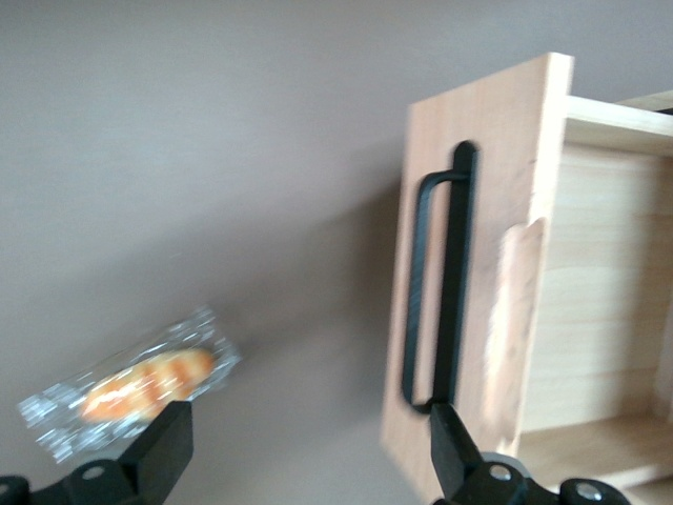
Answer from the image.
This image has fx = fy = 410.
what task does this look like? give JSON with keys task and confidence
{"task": "opening or closing the wooden cabinet door", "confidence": "medium"}

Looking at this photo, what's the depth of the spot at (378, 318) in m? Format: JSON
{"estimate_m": 0.532}

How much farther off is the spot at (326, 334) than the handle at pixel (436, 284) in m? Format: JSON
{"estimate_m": 0.253}

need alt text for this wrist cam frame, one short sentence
A gripper's black fingers near an open wooden cabinet door, with a plastic-wrapped bread roll on a grey surface.

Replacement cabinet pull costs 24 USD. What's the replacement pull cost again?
24 USD

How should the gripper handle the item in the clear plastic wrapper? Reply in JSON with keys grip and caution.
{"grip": "light, closing slowly around the middle", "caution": "it looks like soft bread, so don't squash it or tear the wrapper"}

